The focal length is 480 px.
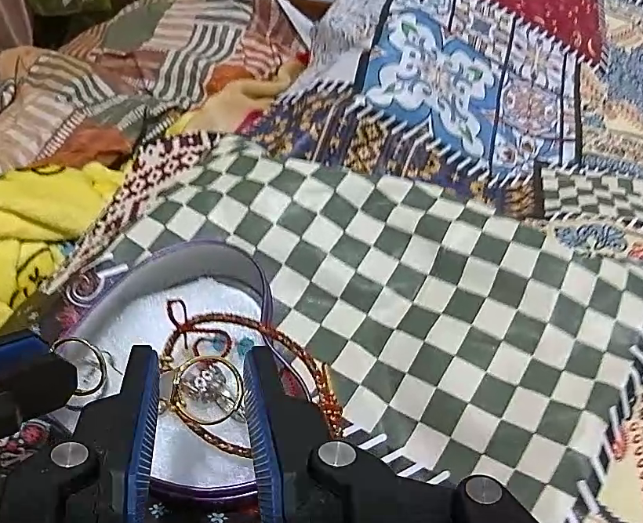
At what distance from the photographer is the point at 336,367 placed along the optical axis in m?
0.197

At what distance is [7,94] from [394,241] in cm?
70.6

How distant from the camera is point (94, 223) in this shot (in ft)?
0.980

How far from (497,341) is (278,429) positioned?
127 millimetres

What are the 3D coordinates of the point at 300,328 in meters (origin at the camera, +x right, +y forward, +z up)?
(-0.008, 0.207, -0.029)

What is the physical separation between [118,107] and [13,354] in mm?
599

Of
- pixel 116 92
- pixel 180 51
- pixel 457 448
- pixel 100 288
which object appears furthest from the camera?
pixel 180 51

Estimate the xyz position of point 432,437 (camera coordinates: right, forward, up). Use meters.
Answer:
(0.046, 0.176, -0.066)

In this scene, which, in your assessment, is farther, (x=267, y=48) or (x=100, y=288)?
(x=267, y=48)

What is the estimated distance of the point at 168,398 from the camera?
0.158 metres

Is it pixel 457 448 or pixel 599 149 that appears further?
pixel 599 149

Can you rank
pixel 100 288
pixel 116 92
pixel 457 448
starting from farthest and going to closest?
1. pixel 116 92
2. pixel 100 288
3. pixel 457 448

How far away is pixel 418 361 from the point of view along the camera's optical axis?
0.192 metres

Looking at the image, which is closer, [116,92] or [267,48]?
[116,92]

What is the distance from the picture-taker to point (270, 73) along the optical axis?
74.4 centimetres

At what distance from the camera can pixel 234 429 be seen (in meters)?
0.155

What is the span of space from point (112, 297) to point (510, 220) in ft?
0.584

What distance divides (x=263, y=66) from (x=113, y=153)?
0.313 metres

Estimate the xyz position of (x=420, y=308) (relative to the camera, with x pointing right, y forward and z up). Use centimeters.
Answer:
(4.3, 20.5, -2.0)

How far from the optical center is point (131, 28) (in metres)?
0.806

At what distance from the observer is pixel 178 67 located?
72.4cm

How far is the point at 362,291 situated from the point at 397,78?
0.760 ft

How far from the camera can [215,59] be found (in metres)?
0.745
